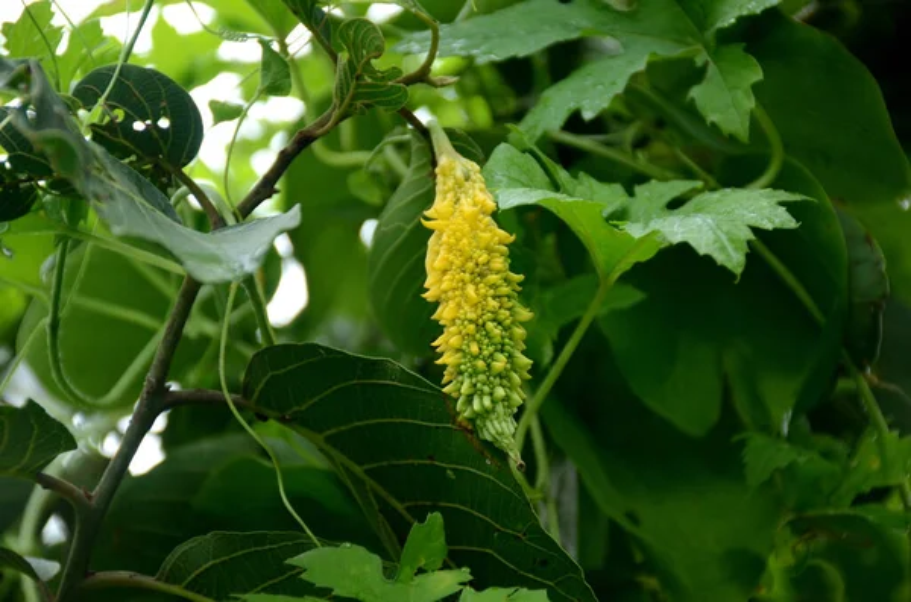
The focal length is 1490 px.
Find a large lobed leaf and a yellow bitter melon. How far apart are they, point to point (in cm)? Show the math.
Large lobed leaf: at (639, 211), depth: about 50.5 cm
Yellow bitter melon: at (474, 301), depth: about 43.0 cm
Difference in the image plane: about 6.5 cm
Depth difference = 50.5 - 43.0 = 7.5 cm
Total distance = sqrt(difference in the image plane^2 + depth difference^2) = sqrt(6.5^2 + 7.5^2) = 9.9 cm
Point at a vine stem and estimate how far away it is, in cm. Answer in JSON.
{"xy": [240, 417], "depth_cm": 46.9}
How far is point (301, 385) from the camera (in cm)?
47.7
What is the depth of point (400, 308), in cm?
58.2
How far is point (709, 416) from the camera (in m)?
0.596
